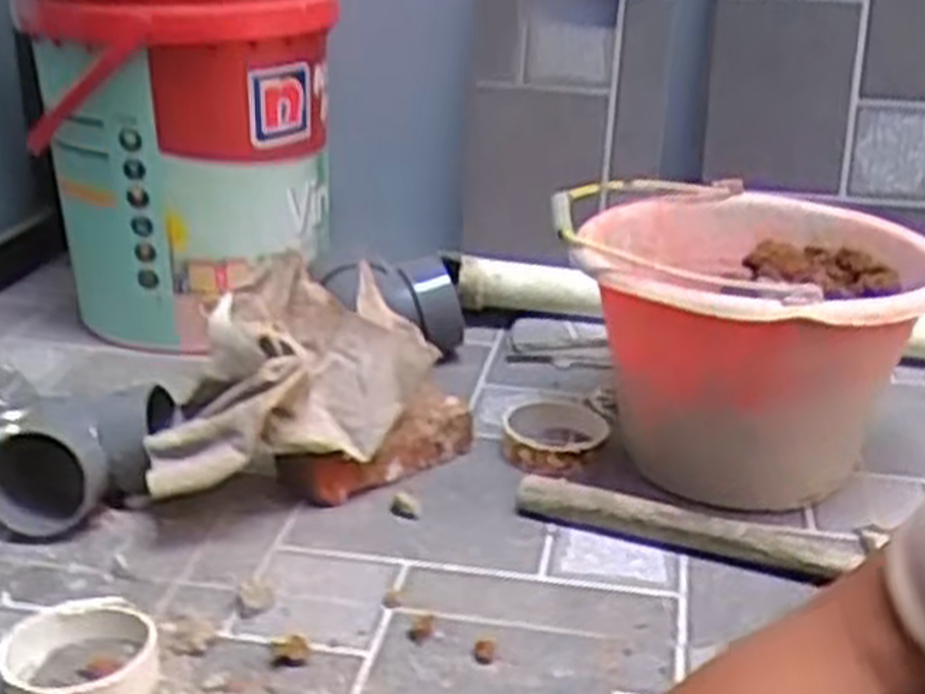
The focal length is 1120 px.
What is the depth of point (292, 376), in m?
0.802
